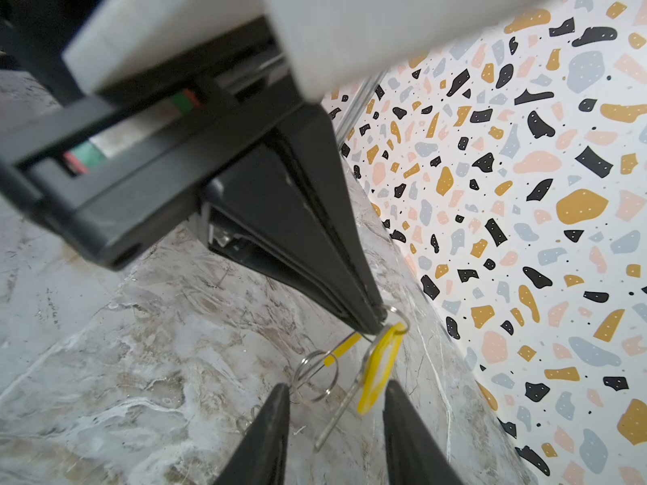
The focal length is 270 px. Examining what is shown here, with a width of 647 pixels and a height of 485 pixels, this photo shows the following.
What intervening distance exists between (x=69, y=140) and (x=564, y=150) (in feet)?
2.14

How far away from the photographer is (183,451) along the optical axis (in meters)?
0.27

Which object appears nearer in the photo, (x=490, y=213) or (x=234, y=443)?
(x=234, y=443)

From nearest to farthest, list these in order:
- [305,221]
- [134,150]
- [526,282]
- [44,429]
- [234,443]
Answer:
[134,150], [305,221], [44,429], [234,443], [526,282]

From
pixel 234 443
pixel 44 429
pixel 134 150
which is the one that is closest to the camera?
pixel 134 150

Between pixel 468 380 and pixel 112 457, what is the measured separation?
56.5 centimetres

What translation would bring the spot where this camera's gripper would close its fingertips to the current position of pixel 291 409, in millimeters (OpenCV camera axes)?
(-42, 143, 245)

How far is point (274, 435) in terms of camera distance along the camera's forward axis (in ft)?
0.24

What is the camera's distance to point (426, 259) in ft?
2.22

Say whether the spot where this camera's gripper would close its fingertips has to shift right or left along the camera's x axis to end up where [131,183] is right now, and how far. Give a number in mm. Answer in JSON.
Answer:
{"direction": "left", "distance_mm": 46}

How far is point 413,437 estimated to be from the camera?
6.7cm

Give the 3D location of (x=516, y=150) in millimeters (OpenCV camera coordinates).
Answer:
(389, -174, 526)

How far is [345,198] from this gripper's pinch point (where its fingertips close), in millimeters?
64

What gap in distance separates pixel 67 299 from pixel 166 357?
0.373 ft

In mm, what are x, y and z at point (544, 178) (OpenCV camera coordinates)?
(417, -114, 491)

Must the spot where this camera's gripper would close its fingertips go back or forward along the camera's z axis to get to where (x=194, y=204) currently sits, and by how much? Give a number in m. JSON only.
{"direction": "back", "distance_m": 0.020}

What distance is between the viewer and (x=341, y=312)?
0.375 feet

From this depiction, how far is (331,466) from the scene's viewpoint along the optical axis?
1.062ft

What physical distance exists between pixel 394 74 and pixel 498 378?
750 millimetres

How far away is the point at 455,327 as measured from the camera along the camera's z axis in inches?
24.36

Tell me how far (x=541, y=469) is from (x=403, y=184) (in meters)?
0.62

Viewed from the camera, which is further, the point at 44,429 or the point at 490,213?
the point at 490,213

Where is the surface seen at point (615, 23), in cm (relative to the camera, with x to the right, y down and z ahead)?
(48.3, -33.9, 42.2)

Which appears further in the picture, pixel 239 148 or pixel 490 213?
pixel 490 213

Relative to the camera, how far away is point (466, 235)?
1.970ft

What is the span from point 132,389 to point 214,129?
0.31 m

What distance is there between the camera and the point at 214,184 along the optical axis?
0.228 ft
